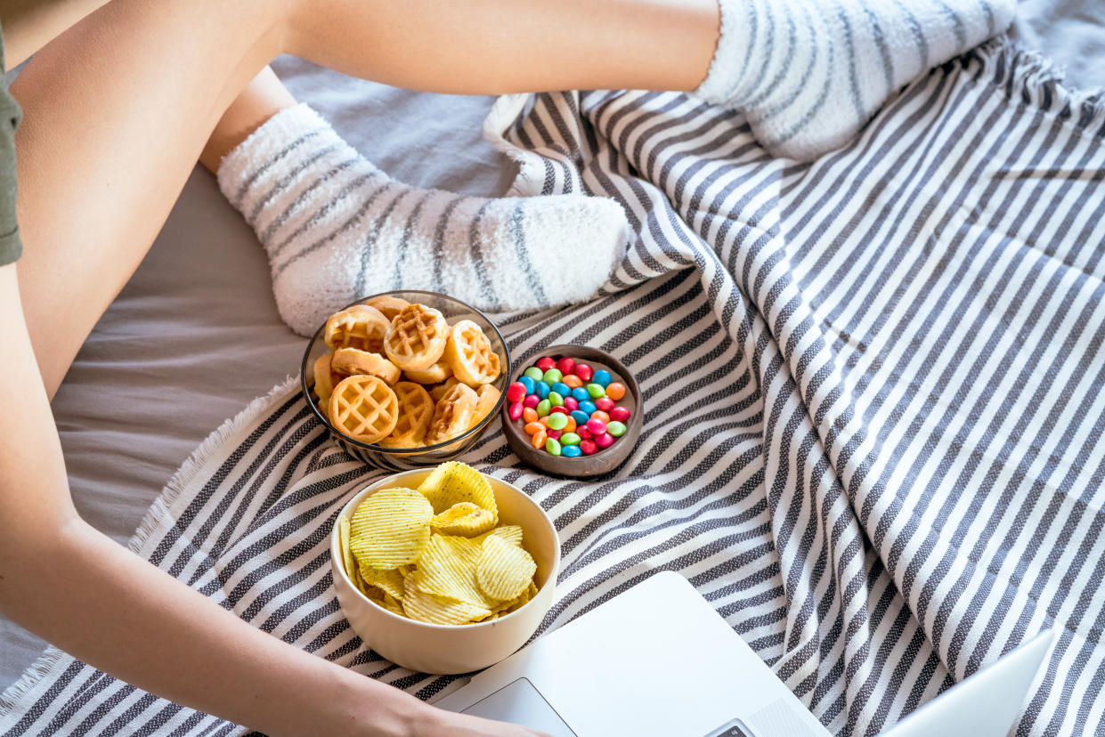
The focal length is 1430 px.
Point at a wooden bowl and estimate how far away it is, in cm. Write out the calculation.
Position in the image: (582, 461)
Edge pixels: (537, 468), (623, 365)
Span in the image = sqrt((623 - 537)^2 + (468 - 365)^2) = 134 px
Real span ≈ 9.2 cm
Depth = focal length * real span / span in the image = 1430 * 9.2 / 134 = 98.2 cm
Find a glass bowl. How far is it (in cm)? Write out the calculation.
Position in the image: (427, 451)
Edge pixels: (335, 440), (499, 332)
Span in the image = sqrt((499 - 335)^2 + (440 - 332)^2) = 196 px
Real span ≈ 13.2 cm
Depth = focal length * real span / span in the image = 1430 * 13.2 / 196 = 96.3 cm
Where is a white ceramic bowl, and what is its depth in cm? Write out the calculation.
Position in the image: (461, 636)
Edge pixels: (357, 632), (558, 553)
Span in the image = sqrt((558 - 357)^2 + (632 - 553)^2) = 216 px
Real span ≈ 12.9 cm
Depth = focal length * real span / span in the image = 1430 * 12.9 / 216 = 85.4 cm
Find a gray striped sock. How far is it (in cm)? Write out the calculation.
Position in the image: (408, 231)
Edge pixels: (225, 195), (613, 268)
Span in the image = sqrt((613 - 225)^2 + (268 - 195)^2) = 395 px
Real span ≈ 29.4 cm
Depth = focal length * real span / span in the image = 1430 * 29.4 / 395 = 106.4 cm
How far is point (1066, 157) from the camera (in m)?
1.130
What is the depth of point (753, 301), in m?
1.056
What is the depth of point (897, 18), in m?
1.152
